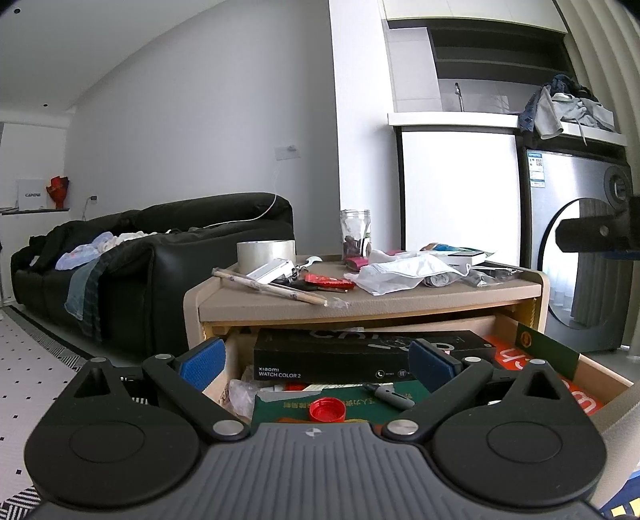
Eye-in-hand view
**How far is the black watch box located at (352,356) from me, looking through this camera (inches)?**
10.9 inches

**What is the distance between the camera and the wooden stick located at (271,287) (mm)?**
312 millimeters

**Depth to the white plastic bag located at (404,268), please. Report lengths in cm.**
29.9 centimeters

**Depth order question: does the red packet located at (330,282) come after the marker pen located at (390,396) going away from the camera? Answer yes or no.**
Yes

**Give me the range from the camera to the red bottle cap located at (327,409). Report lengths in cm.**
22.9 centimeters

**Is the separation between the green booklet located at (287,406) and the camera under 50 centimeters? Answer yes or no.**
Yes

